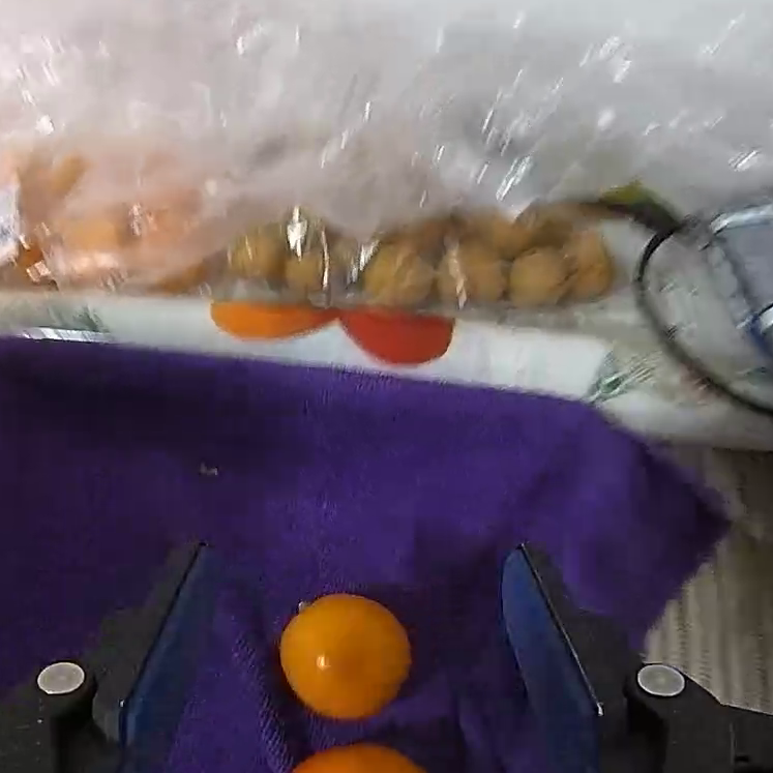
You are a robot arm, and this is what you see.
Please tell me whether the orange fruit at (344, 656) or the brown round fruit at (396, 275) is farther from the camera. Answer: the brown round fruit
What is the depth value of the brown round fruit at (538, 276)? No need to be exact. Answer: roughly 23 centimeters
